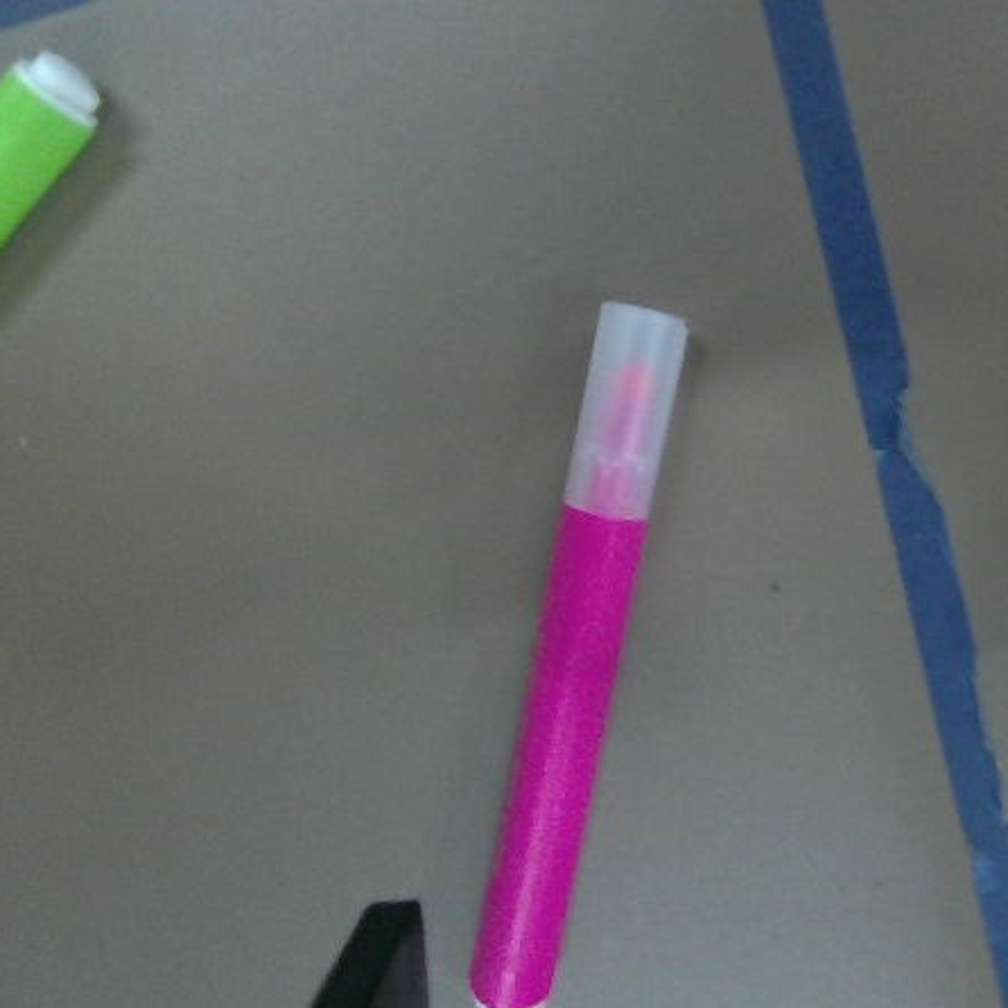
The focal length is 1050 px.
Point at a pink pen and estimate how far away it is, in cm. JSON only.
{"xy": [638, 355], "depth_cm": 17.5}
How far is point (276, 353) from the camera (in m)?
0.190
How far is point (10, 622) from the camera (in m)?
0.200
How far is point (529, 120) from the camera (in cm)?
18.2
